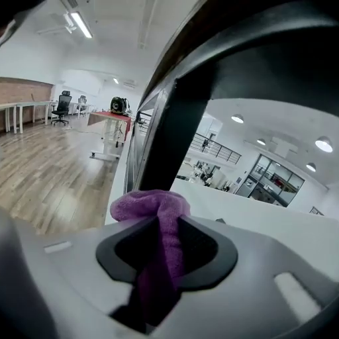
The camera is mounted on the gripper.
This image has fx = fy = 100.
What's the depth to the point at (242, 129)? A rough figure will do.
Answer: About 521 centimetres
Find the depth of the point at (109, 164). A rough figure will do.
Answer: About 155 centimetres
How far into the scene is the point at (91, 120), counting from the camera? A rough figure will do.
Answer: About 123 centimetres
1200 centimetres: is the point at (221, 175) farther than that from the camera?
Answer: No
how far away is the point at (234, 181) from the camera in this shot
A rough figure will do.
Answer: About 663 centimetres
